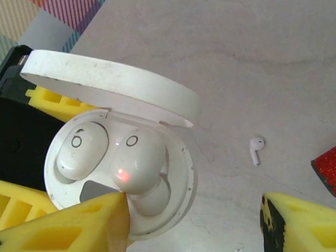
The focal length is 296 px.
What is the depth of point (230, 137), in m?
0.369
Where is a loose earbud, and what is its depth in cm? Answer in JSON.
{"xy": [256, 148], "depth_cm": 34.1}
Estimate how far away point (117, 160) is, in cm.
9.3
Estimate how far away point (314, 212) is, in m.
0.074
